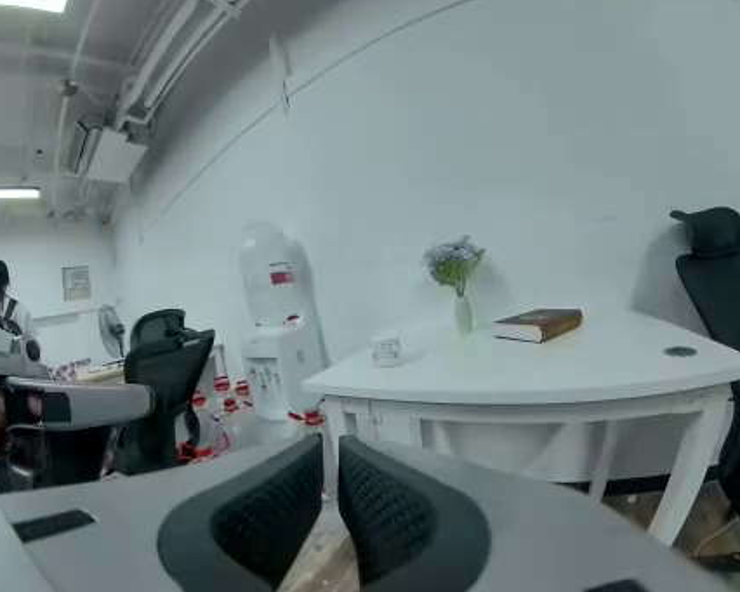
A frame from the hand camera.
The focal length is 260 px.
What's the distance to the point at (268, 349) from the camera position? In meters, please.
Around 1.143 meters

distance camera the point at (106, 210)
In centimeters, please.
Around 324.1 centimeters

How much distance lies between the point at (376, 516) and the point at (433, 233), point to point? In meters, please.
Around 1.077 meters

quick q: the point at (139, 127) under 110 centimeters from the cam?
No

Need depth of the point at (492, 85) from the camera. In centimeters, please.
Around 88.1 centimeters

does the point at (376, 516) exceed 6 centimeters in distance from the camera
Yes

